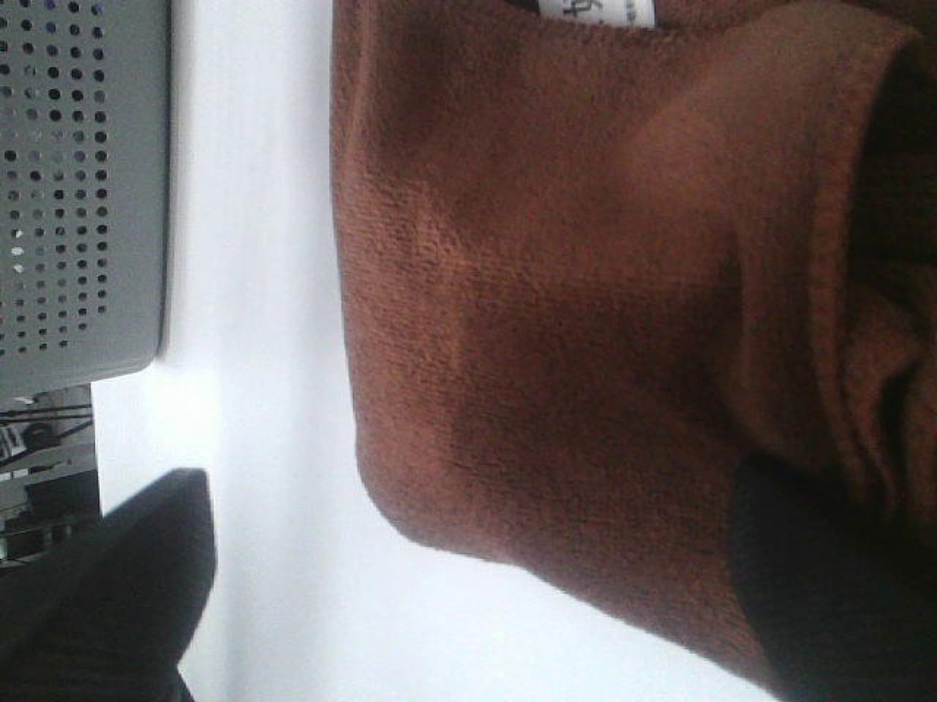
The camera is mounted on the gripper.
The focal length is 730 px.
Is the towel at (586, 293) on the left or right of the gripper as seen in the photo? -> right
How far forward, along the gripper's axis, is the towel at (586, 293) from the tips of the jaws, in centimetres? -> 2.7
